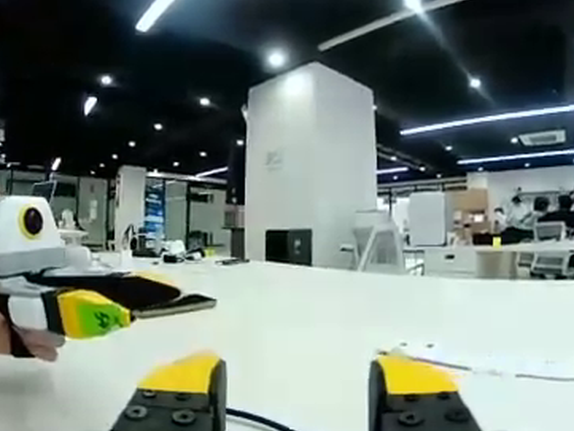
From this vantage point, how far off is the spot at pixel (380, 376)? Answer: About 3.7in.
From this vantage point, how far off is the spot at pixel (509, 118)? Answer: About 169.4in.
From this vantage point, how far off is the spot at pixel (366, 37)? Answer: About 116.4in.
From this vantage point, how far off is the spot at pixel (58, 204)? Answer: About 197.3in.
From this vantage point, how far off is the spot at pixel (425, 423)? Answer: About 2.6in.
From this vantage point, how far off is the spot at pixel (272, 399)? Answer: About 10.8in.
